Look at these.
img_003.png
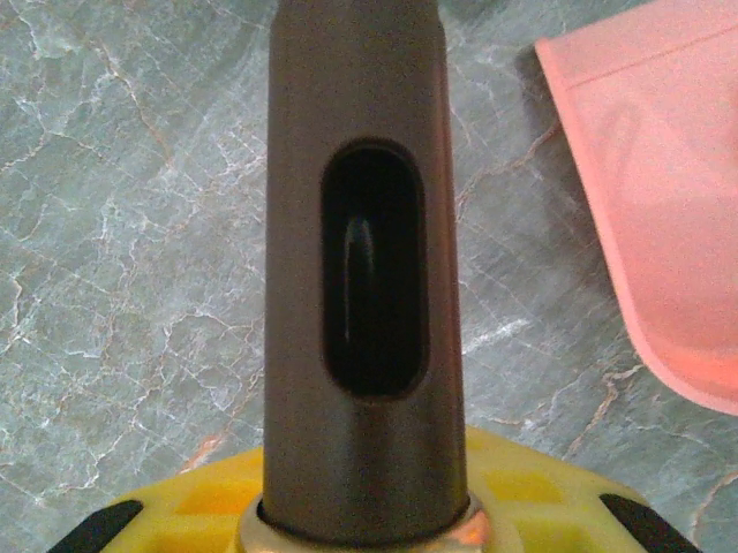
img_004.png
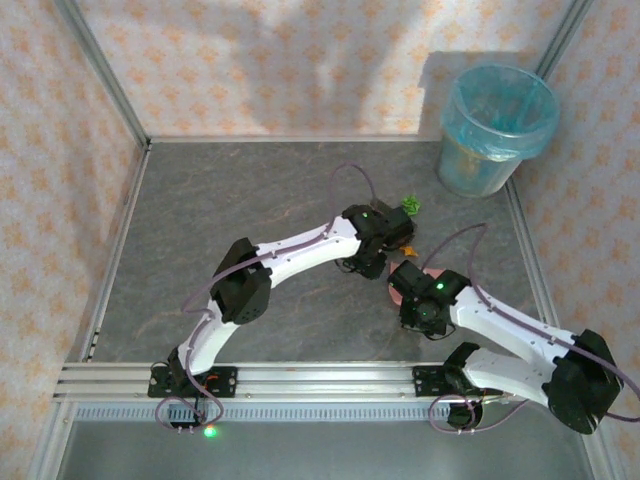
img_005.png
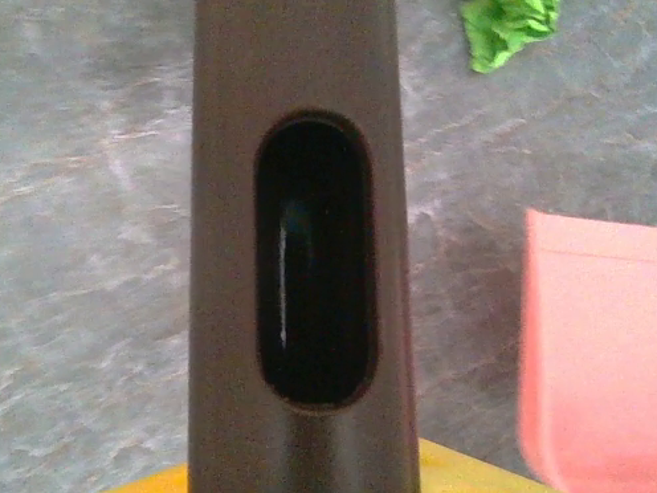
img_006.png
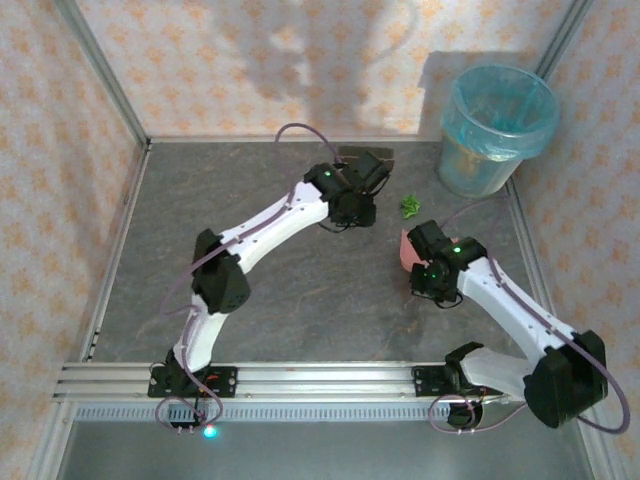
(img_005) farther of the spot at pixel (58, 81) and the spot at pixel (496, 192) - The spot at pixel (496, 192)
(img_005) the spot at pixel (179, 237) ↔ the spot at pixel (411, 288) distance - 120 mm
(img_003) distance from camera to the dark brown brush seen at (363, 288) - 59 mm
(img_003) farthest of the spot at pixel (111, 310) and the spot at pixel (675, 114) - The spot at pixel (111, 310)
